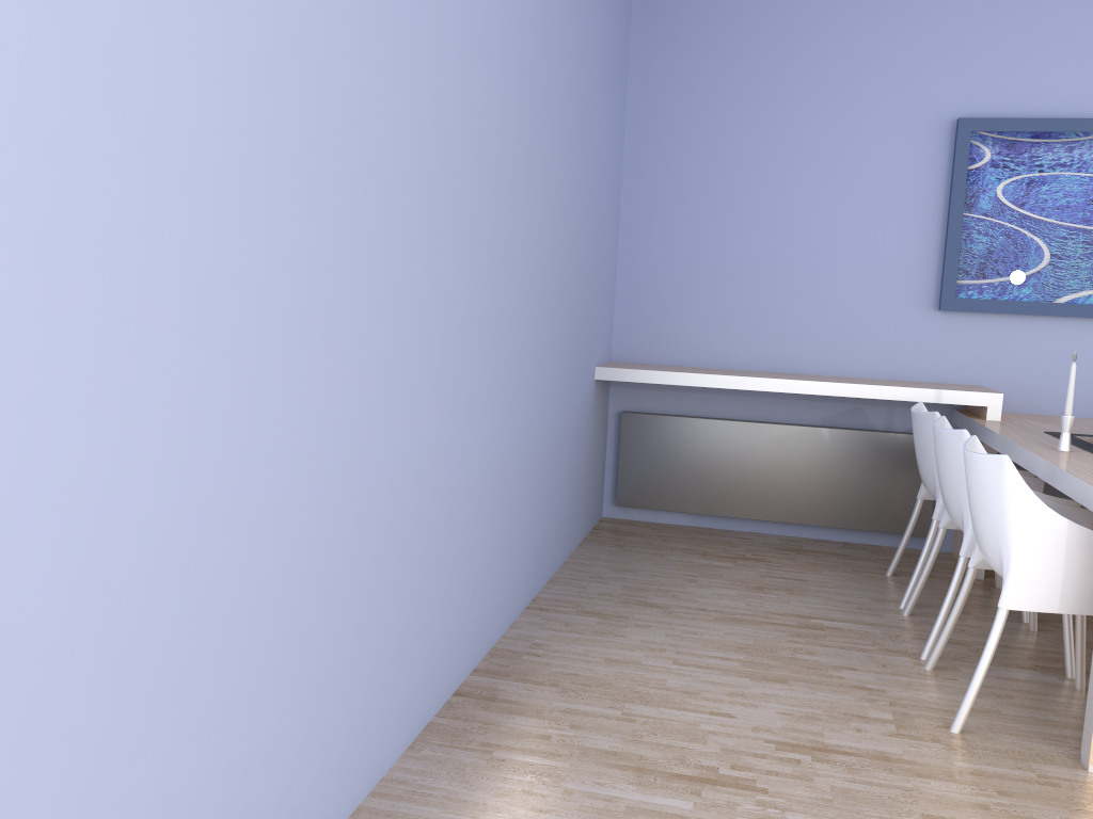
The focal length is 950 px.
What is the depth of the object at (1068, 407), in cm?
327.3
